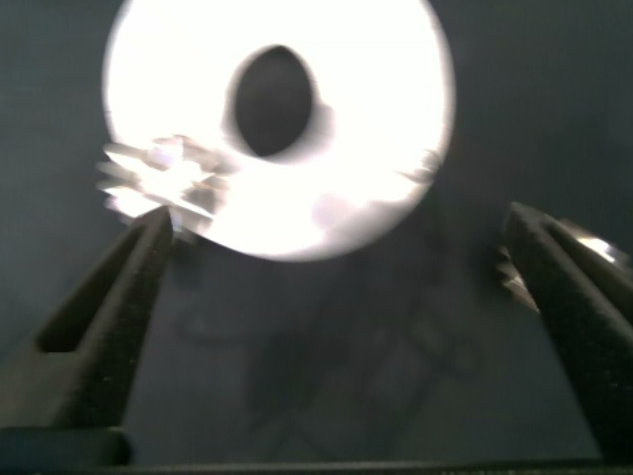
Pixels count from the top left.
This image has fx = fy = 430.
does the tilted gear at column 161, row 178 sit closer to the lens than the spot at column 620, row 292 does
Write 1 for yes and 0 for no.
0
